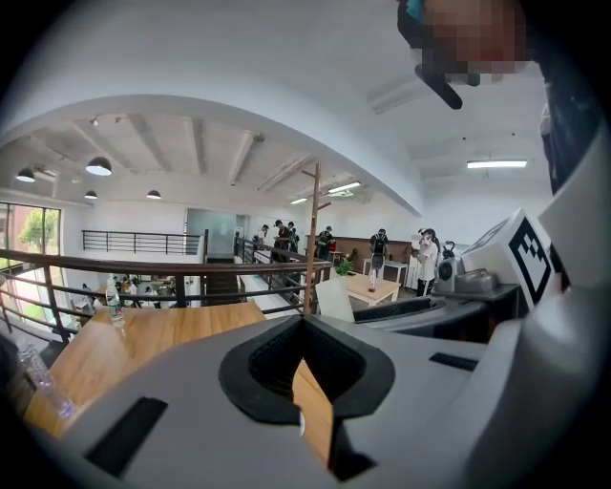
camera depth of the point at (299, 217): 6.24 m
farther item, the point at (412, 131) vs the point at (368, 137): the point at (412, 131)
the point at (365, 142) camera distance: 1.53 m
